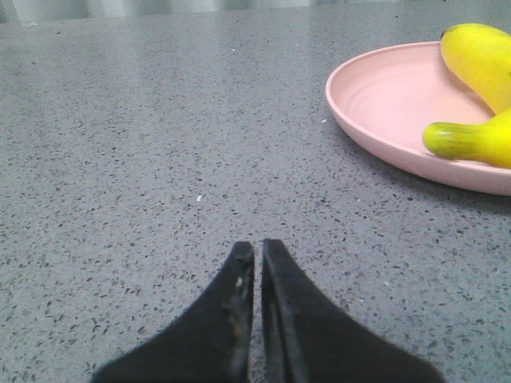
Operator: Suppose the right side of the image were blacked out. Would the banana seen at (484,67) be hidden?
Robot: yes
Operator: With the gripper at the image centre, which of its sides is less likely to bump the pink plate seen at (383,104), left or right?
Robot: left
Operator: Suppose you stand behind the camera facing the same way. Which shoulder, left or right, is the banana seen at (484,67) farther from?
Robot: left
